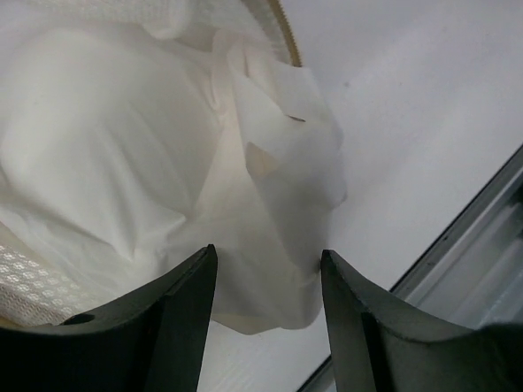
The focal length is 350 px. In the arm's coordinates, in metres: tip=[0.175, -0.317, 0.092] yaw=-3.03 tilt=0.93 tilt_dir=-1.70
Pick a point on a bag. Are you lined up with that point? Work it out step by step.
Bag: at (150, 149)
Going straight down, the gripper lands at: (236, 243)
Offset right in the picture ≈ -0.052 m
Offset up in the picture ≈ 0.053 m
Picture right, in the arm's axes = (cos(yaw), sin(yaw)) = (cos(-3.03), sin(-3.03)) = (-0.994, -0.111)
Picture up, in the arm's axes = (-sin(yaw), cos(yaw)) = (0.111, -0.994)
Move = offset right × picture right + offset up × picture up = -0.052 × (-0.994, -0.111) + 0.053 × (0.111, -0.994) = (0.058, -0.047) m
Goal = tip + move = (0.175, -0.317) + (0.058, -0.047) = (0.233, -0.364) m
Distance to move = √(0.058² + (-0.047)²) = 0.075 m
Lined up (within 0.02 m)? 0.075 ≥ 0.02, so no
